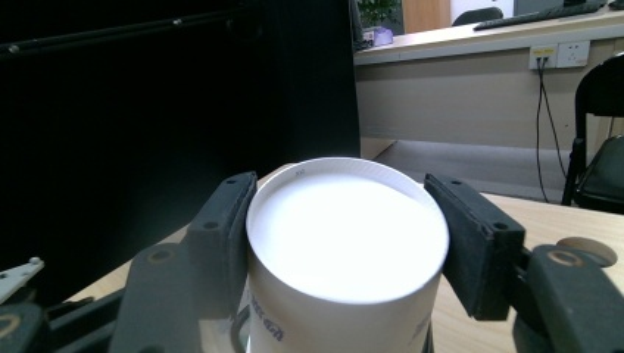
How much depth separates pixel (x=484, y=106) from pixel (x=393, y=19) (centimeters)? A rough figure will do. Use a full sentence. Relative to the camera, pixel (x=393, y=19) is deeper than pixel (x=484, y=106) by 92 cm.
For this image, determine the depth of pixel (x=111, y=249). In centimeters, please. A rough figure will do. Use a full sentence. Pixel (x=111, y=249) has a depth from the camera of 110 cm.
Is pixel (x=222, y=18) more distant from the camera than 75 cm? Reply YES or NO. YES
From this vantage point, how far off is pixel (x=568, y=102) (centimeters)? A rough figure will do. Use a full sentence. The estimated depth of pixel (x=568, y=102) from the camera is 119 cm.
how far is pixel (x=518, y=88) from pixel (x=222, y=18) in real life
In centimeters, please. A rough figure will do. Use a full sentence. The 3D distance between pixel (x=222, y=18) and pixel (x=518, y=88) comes to 121 cm.
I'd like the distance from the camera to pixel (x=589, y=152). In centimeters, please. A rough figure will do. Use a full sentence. From where the picture was taken, pixel (x=589, y=152) is about 115 cm away.
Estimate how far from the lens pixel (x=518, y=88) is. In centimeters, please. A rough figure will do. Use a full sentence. The distance from the camera to pixel (x=518, y=88) is 127 cm.
